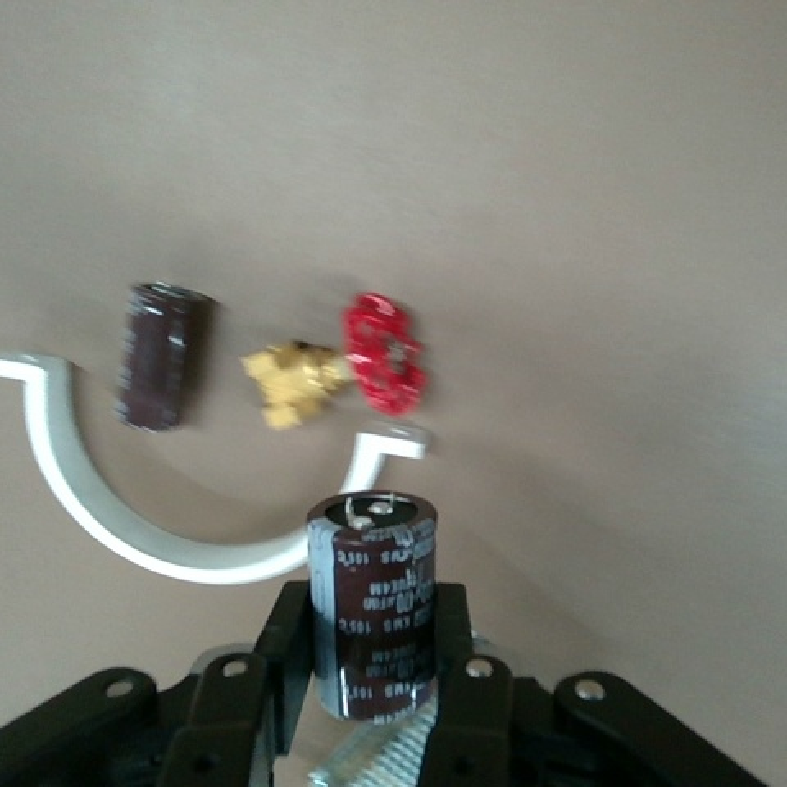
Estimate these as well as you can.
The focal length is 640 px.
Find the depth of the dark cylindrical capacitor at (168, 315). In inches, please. 10.5 inches
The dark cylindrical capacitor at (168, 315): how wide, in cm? 2.7 centimeters
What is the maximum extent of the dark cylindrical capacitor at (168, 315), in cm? 6.4 centimeters
